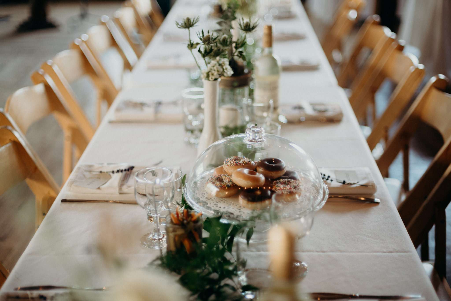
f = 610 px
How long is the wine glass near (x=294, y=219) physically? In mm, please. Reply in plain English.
The object referred to as the wine glass near (x=294, y=219) is roughly 162 mm long.
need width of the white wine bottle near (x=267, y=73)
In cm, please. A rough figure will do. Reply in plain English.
The physical width of the white wine bottle near (x=267, y=73) comes out to 7 cm.
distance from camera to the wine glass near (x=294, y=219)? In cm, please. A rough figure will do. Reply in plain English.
Along the camera's viewing axis, the wine glass near (x=294, y=219) is 108 cm out.
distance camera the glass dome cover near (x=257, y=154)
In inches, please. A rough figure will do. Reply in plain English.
Seen from the camera, the glass dome cover near (x=257, y=154) lies at a depth of 51 in.
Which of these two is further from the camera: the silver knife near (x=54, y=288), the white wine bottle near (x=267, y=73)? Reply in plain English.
Of the silver knife near (x=54, y=288) and the white wine bottle near (x=267, y=73), the more distant from the viewpoint is the white wine bottle.
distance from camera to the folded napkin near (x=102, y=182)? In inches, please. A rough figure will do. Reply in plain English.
From the viewpoint of this photo, the folded napkin near (x=102, y=182) is 54 in away.
